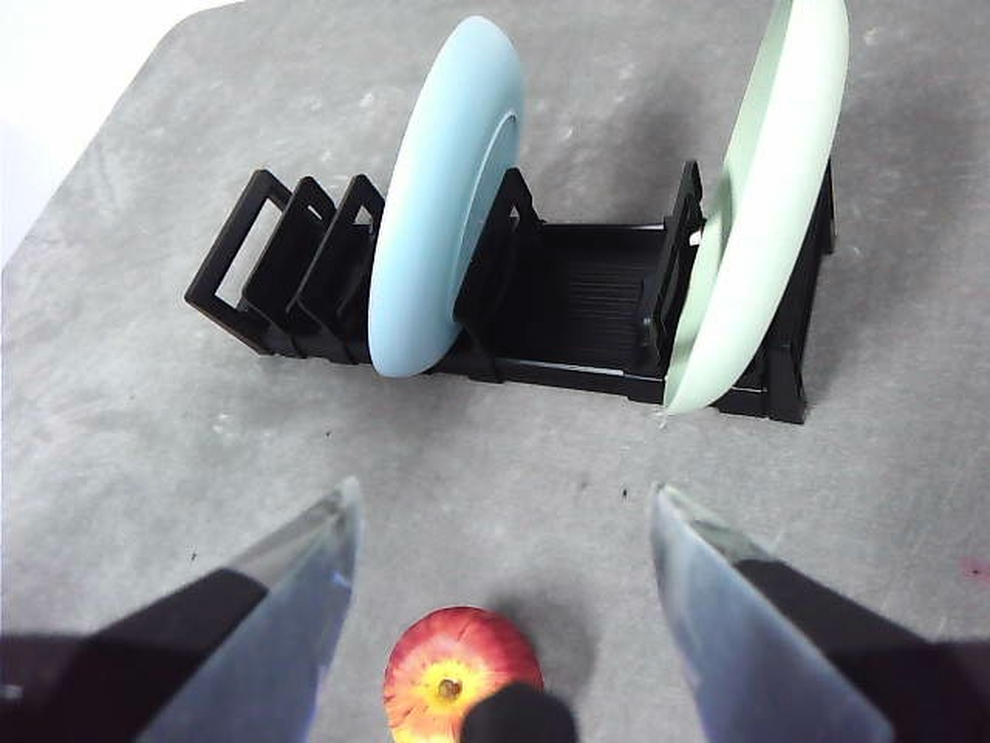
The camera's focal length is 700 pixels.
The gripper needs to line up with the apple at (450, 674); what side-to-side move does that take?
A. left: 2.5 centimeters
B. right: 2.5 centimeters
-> A
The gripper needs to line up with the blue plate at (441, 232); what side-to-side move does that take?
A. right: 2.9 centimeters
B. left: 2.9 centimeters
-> B
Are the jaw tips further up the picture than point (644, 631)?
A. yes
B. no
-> A
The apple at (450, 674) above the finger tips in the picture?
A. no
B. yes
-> A
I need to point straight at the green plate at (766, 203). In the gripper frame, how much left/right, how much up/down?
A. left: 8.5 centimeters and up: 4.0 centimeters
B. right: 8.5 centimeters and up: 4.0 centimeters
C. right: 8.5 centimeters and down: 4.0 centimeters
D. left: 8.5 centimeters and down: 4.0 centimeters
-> B
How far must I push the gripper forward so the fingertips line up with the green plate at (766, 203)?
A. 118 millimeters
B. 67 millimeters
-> A
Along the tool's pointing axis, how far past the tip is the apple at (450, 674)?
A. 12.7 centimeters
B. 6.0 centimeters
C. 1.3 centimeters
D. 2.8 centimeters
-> A
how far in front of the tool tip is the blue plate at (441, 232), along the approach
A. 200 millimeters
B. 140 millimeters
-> A
